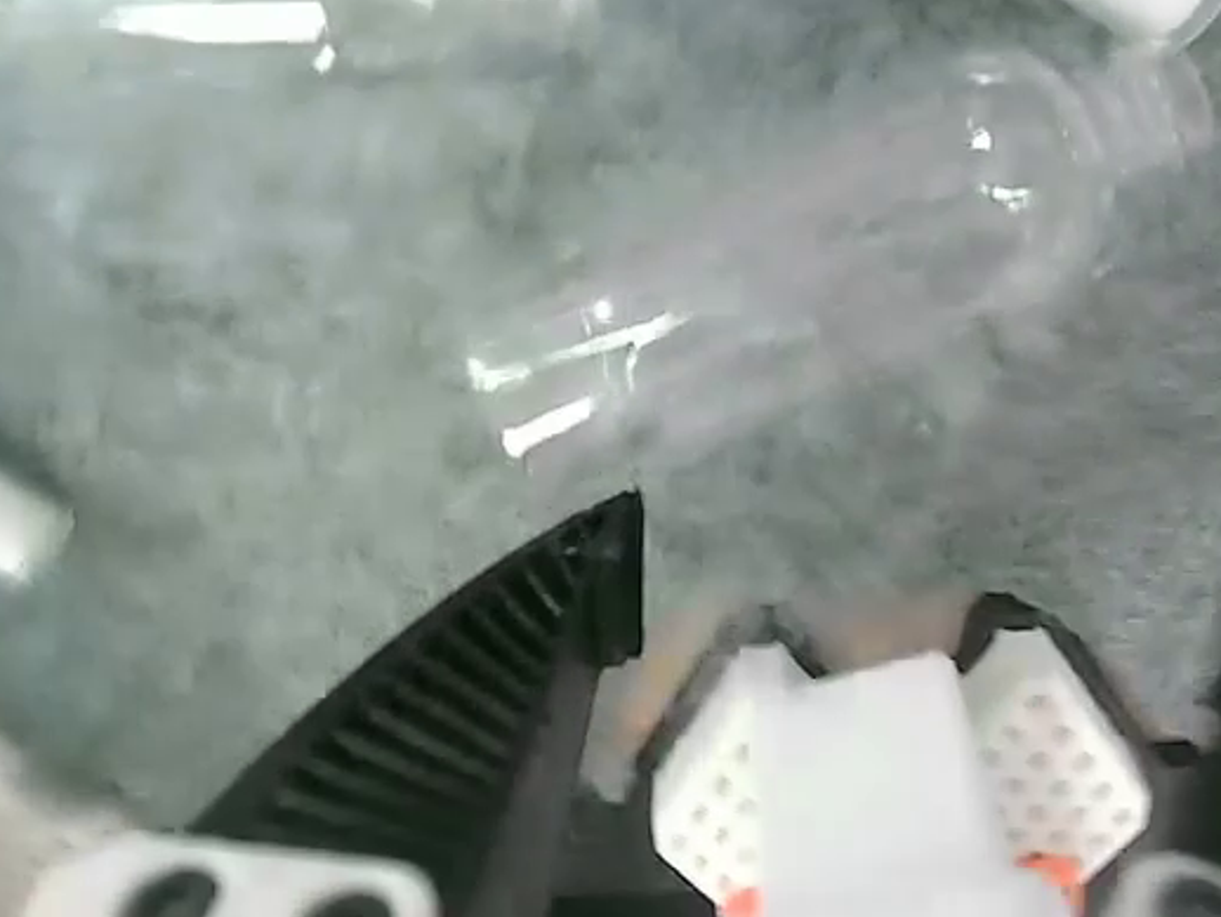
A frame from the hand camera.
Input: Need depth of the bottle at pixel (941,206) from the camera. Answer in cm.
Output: 18.4cm
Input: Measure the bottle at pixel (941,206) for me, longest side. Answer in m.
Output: 0.138m
